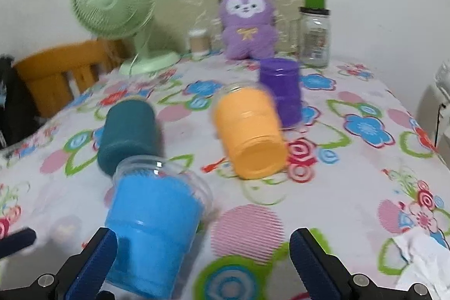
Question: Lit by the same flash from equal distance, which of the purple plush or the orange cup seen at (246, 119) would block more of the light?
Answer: The purple plush

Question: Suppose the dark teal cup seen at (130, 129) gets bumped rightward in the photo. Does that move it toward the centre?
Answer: Yes

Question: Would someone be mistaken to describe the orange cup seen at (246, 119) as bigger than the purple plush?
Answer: Yes

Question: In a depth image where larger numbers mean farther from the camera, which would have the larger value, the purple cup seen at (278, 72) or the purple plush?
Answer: The purple plush

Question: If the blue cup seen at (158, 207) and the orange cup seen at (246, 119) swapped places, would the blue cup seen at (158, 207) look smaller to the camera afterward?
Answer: Yes

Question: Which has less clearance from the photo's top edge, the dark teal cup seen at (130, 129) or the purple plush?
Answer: The purple plush

